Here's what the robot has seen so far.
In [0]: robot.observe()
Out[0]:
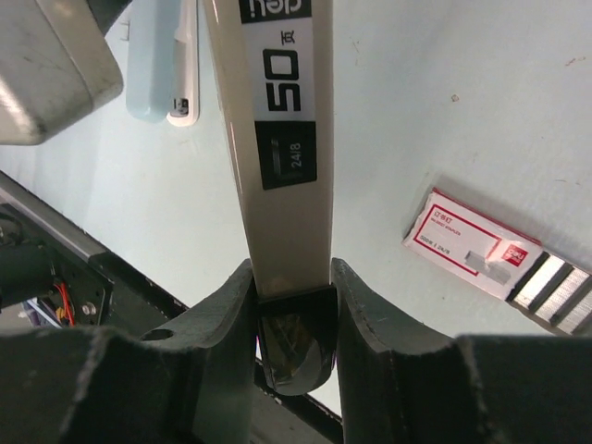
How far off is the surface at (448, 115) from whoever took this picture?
21.3 centimetres

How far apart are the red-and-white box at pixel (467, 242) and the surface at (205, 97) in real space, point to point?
22.1 centimetres

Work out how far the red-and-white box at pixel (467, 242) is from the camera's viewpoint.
21.1 centimetres

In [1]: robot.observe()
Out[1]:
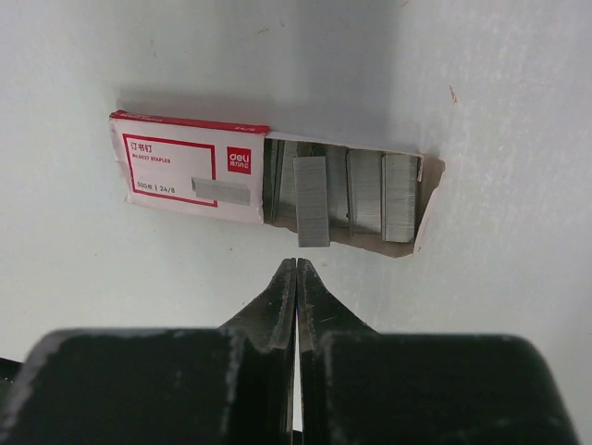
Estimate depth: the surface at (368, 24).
11.5 centimetres

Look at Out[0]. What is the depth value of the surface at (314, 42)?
8.1 centimetres

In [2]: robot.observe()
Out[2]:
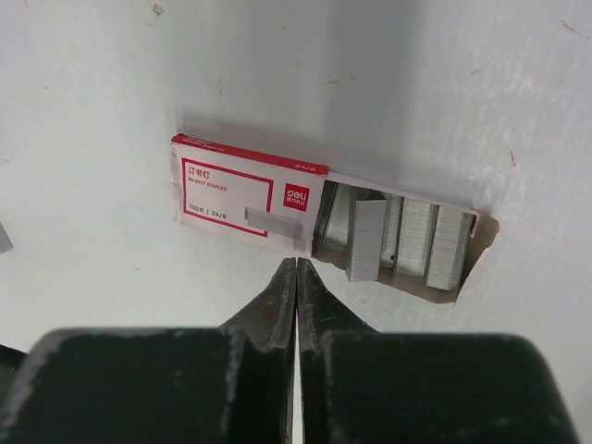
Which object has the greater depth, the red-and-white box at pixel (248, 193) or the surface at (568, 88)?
the red-and-white box at pixel (248, 193)

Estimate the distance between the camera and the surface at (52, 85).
16.6 centimetres

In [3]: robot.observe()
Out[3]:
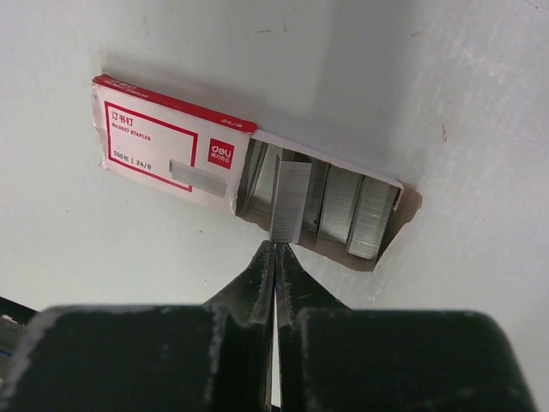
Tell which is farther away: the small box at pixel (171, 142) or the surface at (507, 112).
the small box at pixel (171, 142)

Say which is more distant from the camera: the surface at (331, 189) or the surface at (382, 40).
the surface at (331, 189)

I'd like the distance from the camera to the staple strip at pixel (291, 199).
12.5 centimetres

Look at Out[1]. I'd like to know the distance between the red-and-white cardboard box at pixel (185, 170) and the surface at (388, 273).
9.4 centimetres

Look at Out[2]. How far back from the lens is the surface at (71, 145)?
17.8 centimetres

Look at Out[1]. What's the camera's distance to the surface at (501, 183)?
12.7 centimetres

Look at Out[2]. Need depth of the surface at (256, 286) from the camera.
18.2 centimetres

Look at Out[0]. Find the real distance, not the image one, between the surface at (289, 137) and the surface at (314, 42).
2.3 centimetres

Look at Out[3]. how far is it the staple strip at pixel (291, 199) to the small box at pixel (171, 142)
5.1 centimetres

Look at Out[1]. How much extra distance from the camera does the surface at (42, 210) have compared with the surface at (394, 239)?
5.2 centimetres

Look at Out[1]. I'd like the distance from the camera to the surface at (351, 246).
14.3 centimetres

